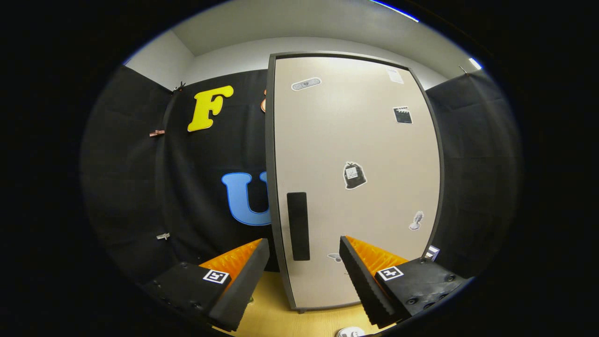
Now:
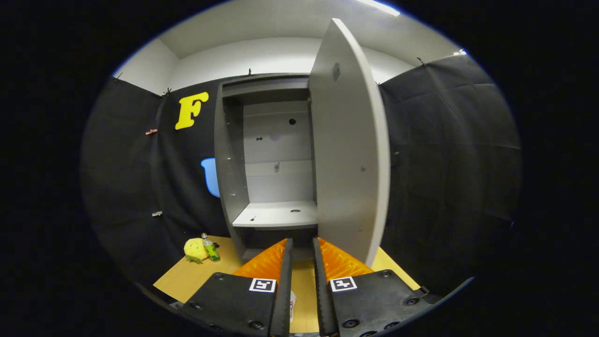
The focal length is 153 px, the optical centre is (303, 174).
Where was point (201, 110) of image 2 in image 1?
[223, 107]
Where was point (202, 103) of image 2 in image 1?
[225, 98]
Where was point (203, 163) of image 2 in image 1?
[226, 175]
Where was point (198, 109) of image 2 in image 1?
[219, 106]
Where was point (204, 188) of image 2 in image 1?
[226, 207]
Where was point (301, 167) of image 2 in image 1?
hidden
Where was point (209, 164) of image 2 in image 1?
[235, 177]
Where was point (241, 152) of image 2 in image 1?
hidden
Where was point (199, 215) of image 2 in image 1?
[215, 239]
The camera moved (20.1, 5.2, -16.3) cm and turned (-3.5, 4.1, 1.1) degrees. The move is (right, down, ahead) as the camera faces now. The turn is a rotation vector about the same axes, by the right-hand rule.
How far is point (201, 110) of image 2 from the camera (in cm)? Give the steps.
Same point in image 1: (223, 107)
Lens distortion: too large to triangulate
Estimated depth ≈ 77.4 cm
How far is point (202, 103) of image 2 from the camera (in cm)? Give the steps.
Same point in image 1: (225, 98)
Lens distortion: too large to triangulate
Estimated depth ≈ 76.9 cm
